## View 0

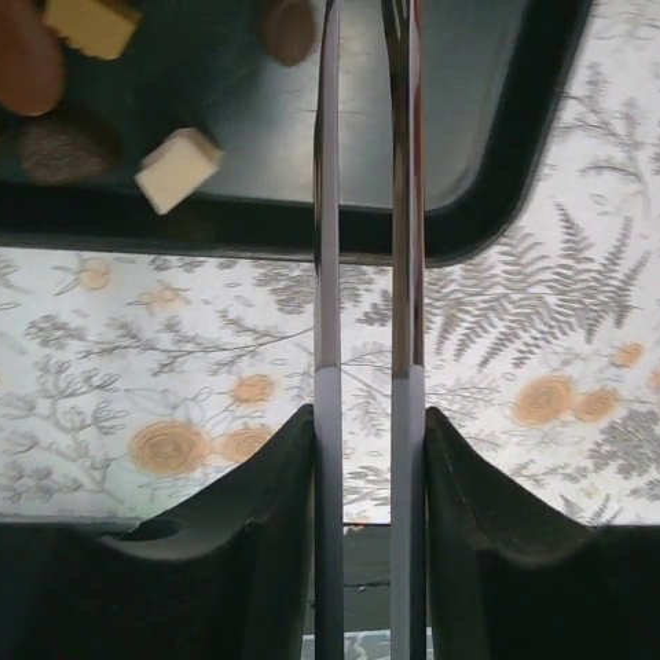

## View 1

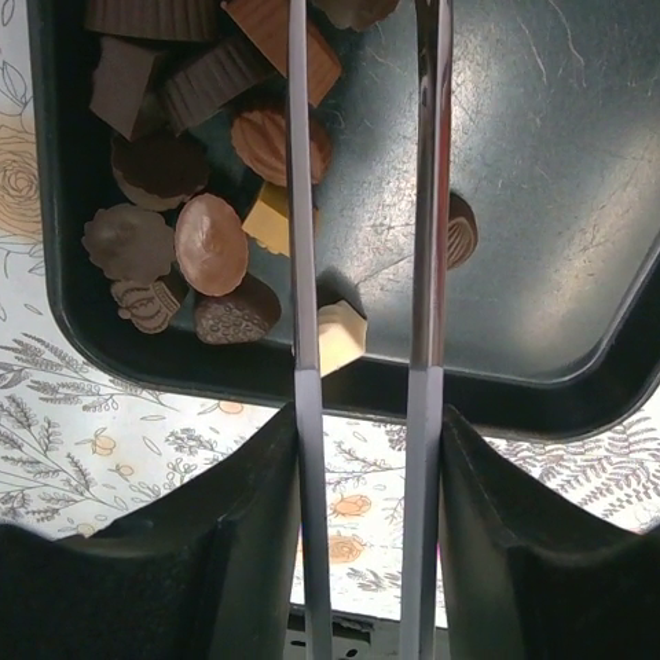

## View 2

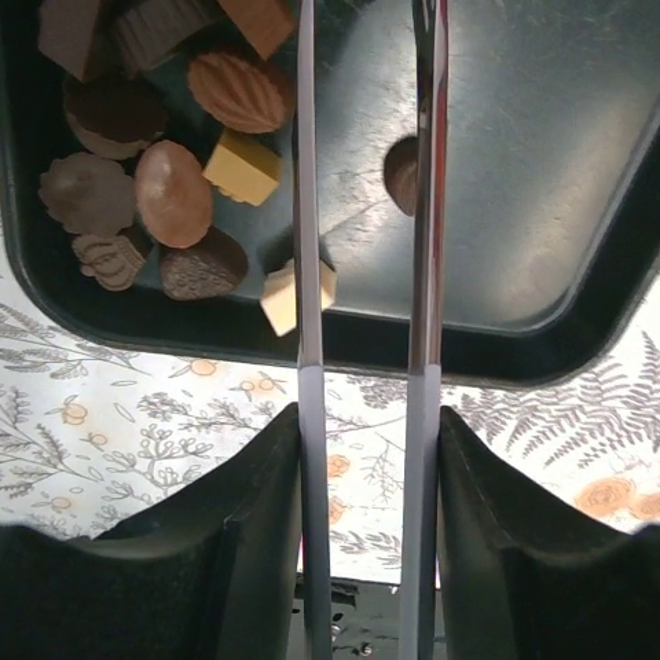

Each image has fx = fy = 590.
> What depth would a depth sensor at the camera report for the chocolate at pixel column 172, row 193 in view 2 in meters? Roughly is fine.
About 0.20 m from the camera.
